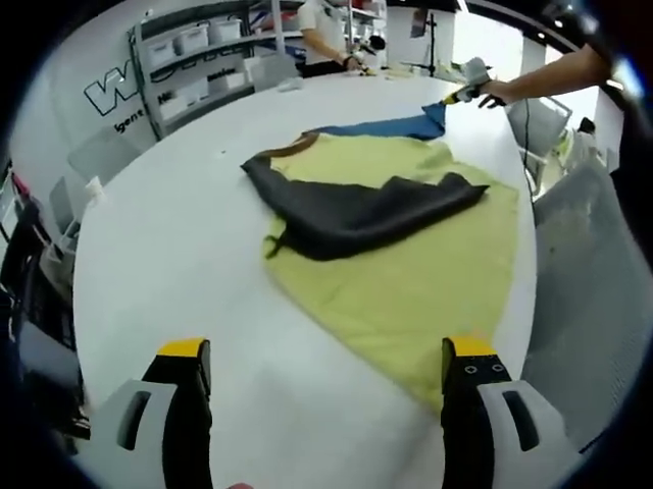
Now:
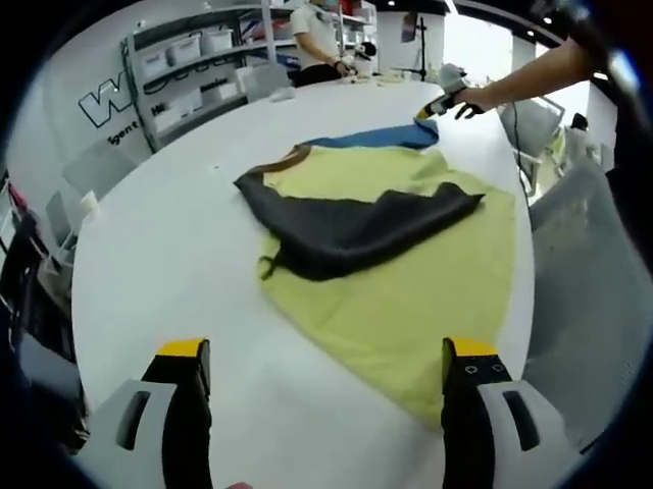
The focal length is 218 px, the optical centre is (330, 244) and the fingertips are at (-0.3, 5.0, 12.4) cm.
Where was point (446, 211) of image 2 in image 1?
[451, 200]
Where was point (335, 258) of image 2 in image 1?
[341, 239]
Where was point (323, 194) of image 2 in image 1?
[330, 178]
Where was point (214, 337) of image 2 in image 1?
[216, 329]
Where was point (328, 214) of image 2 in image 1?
[334, 197]
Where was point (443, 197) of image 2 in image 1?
[448, 186]
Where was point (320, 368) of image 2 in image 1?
[323, 350]
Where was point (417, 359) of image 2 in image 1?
[419, 343]
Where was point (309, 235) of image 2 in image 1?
[316, 217]
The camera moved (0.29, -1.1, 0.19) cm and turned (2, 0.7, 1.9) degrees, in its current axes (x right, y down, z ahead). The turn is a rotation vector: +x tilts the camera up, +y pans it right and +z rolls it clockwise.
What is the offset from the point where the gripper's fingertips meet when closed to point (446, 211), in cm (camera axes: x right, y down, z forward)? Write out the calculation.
Same point in image 1: (451, 200)
Lens distortion: too large to triangulate
Estimated depth ≈ 24.1 cm
Right of the camera ≈ 14.4 cm
Down from the camera ≈ -4.1 cm
Offset = (right, down, depth) - fingertips = (14.4, -4.1, 24.1) - (-0.3, 5.0, 12.4) = (14.7, -9.1, 11.7) cm
Would the fingertips close on that exact spot? no
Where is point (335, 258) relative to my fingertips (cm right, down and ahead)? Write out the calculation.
Same point in image 1: (341, 239)
Lens distortion: small
Corrected for the turn = (341, 239) rotated by (-2, -0.7, -1.9) degrees = (338, 246)
Disparity in y = 246 - 258 = -12 px
Pixels from centre = 246 - 244 = 2 px
Depth = (focal length * move down - pixels from centre * move ahead) / disparity = (218 * (-1.1) - 2 * 0.19) / (-12) = (-239.8 - 0.38) / (-12) = -240.18 / (-12) = 20.0 cm
Right of the camera = (x - centre x) * depth / focal length = (335 - 330) * 20.0 / 218 = 0.5 cm
Down from the camera = (y - centre y) * depth / focal length = (258 - 244) * 20.0 / 218 = 1.3 cm
Offset = (right, down, depth) - fingertips = (0.5, 1.3, 20.0) - (-0.3, 5.0, 12.4) = (0.8, -3.7, 7.6) cm
Would the fingertips close on that exact spot? no
